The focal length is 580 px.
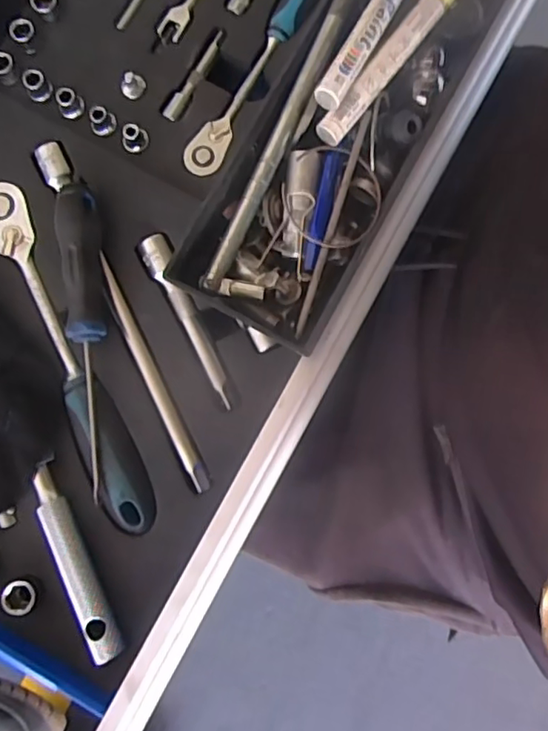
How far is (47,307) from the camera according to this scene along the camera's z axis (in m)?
0.367

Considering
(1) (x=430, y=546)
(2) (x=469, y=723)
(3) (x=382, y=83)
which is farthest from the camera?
(2) (x=469, y=723)

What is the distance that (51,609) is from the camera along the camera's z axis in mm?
342

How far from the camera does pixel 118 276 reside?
1.229 ft

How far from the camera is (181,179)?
381mm

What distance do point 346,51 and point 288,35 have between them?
9.9cm

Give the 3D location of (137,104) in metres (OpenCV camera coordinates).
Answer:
(-0.092, -0.175, 0.389)

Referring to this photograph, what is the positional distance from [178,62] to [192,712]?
1146 millimetres

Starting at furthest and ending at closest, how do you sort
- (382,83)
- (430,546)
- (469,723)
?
(469,723)
(430,546)
(382,83)

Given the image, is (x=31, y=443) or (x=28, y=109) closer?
(x=31, y=443)

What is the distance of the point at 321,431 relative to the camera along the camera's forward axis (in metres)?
0.393

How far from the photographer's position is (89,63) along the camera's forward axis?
1.289 ft

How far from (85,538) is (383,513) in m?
0.185

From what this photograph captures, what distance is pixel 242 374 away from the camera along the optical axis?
0.361m

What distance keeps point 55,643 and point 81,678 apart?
0.083ft

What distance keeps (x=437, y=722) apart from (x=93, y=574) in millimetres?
1056

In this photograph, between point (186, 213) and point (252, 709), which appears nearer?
point (186, 213)

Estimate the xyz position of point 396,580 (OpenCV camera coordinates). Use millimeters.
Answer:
(78, 138, 371)

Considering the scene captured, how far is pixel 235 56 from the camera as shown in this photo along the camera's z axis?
39.4 cm

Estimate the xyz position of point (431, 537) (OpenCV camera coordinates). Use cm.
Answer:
(9.8, 10.7, 36.2)

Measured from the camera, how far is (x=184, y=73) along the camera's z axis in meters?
0.393

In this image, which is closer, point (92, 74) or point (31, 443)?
point (31, 443)

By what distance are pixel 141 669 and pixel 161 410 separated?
0.472 feet
